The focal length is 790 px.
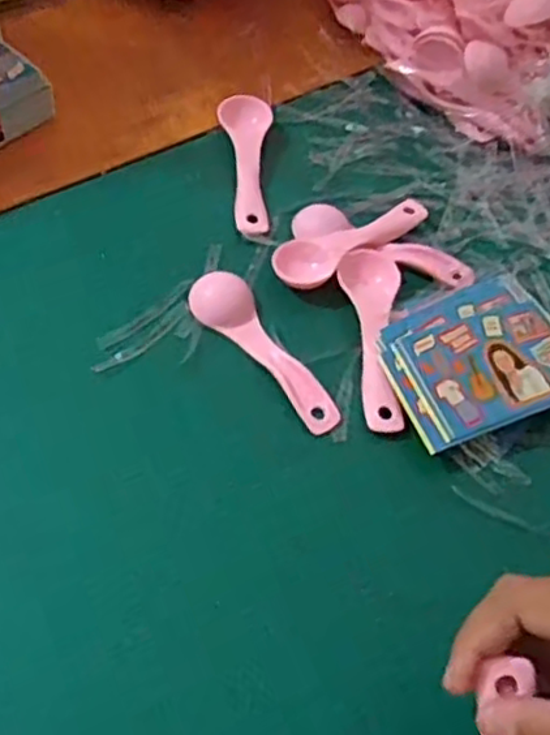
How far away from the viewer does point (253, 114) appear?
1.700ft

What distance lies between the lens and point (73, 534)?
1.330 ft

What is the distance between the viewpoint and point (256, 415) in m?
0.42

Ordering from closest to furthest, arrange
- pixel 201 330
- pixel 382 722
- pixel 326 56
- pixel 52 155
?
1. pixel 382 722
2. pixel 201 330
3. pixel 52 155
4. pixel 326 56

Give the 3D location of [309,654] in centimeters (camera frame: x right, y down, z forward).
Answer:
(1.6, 13.6, 39.7)

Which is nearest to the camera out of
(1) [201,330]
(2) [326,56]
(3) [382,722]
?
(3) [382,722]

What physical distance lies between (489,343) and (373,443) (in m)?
0.09

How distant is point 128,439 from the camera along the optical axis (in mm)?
414

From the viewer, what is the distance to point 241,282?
1.493 feet

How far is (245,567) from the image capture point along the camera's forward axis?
40.7 centimetres

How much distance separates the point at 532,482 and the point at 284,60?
0.35 meters

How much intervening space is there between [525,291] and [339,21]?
0.880ft

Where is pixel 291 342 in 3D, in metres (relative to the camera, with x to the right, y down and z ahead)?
(0.009, -0.015, 0.444)

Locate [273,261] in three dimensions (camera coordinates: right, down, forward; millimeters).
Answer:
(-1, -63, 465)

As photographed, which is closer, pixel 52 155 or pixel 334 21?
pixel 52 155

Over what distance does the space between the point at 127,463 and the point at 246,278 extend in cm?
12.7

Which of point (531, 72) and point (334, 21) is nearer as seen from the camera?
point (531, 72)

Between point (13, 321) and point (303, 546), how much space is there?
0.19m

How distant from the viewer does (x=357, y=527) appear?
405mm

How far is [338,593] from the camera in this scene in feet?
1.31

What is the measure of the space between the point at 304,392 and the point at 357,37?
0.31m

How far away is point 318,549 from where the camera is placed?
405mm

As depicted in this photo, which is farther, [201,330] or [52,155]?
[52,155]
